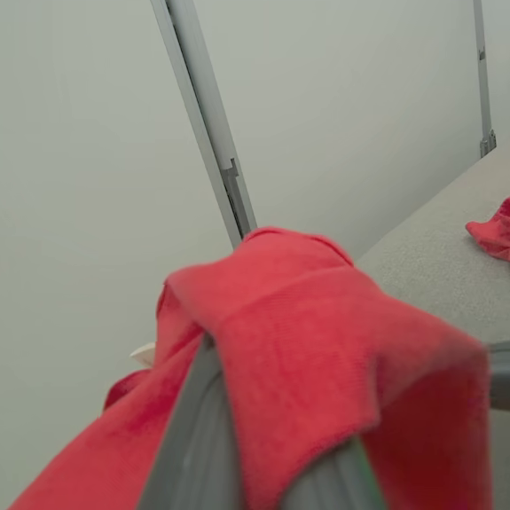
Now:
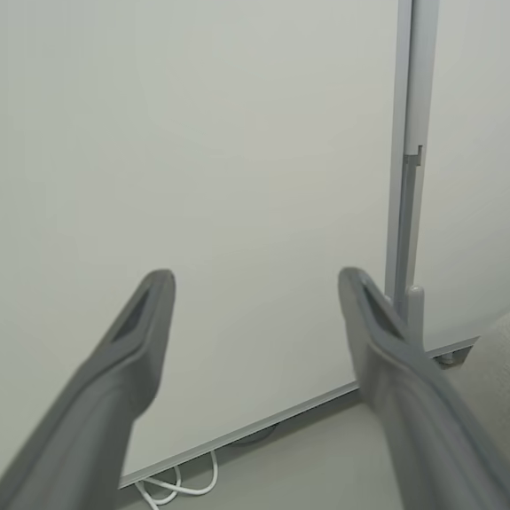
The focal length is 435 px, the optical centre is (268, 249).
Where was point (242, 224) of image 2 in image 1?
[84, 286]
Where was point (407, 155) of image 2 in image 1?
[223, 170]
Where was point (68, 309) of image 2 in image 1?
out of view
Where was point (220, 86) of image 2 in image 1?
[11, 168]
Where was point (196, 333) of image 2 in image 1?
[77, 402]
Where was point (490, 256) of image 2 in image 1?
[327, 228]
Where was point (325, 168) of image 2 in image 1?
[148, 207]
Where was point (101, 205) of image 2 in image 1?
out of view
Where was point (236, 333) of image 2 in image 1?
hidden
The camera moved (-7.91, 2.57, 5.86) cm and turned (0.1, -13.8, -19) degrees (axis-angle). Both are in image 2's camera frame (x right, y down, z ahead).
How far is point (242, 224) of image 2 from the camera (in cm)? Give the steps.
In image 1: (84, 286)
Lens distortion: small
Corrected for the turn = (84, 286) rotated by (-0.1, 13.8, 19) degrees = (194, 243)
Shift in x = 194 - 242 = -48 px
Pixels from centre = 194 - 268 = -74 px
Depth = (focal length * move right - pixels from centre * move ahead) / shift = (435 * (-7.91) - (-74) * 5.86) / (-48) = (-3440.85 - (-433.64)) / (-48) = -3007.21 / (-48) = 62.7 cm
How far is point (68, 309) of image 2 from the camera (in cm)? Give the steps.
In image 1: out of view, so can't triangulate
Estimated depth: about 54.5 cm
